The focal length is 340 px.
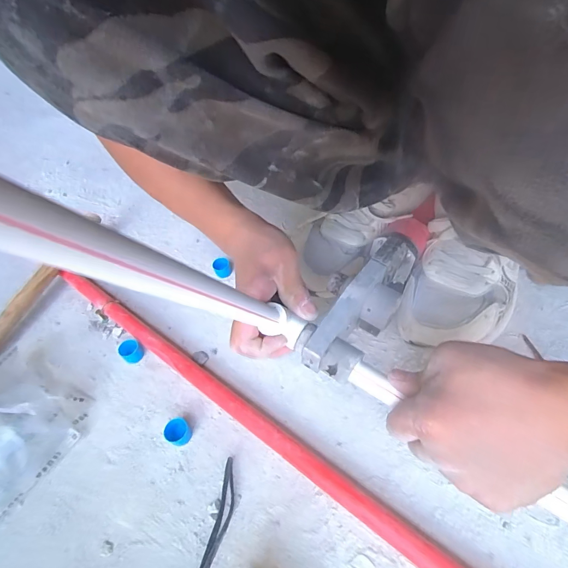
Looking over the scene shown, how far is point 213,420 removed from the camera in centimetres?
36.5

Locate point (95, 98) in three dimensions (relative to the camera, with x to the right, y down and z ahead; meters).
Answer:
(-0.089, -0.087, 0.162)

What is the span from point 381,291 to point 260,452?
200mm

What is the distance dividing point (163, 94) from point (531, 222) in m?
0.17

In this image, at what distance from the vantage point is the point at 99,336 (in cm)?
44.5

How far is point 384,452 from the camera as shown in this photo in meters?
0.33

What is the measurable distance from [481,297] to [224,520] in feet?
1.09

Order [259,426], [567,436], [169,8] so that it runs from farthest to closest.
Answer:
1. [259,426]
2. [567,436]
3. [169,8]

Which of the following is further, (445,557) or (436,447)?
(445,557)

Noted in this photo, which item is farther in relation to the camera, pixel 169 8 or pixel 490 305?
pixel 490 305

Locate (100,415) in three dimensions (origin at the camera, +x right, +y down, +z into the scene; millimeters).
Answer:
(-201, 144, 378)

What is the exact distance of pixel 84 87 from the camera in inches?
6.18

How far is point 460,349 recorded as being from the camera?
0.771 ft

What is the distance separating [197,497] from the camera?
0.32 m

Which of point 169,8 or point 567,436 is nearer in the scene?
point 169,8

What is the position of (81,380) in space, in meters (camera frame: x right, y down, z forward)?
(-0.237, 0.113, 0.403)

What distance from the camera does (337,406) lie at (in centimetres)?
36.1

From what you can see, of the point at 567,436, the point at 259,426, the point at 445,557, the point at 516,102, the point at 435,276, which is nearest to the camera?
the point at 516,102

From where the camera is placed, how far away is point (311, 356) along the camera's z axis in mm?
303

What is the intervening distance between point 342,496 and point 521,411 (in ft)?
0.54

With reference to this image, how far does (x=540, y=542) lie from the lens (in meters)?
0.28

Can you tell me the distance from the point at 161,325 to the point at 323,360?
0.787 feet

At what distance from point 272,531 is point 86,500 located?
0.18 metres
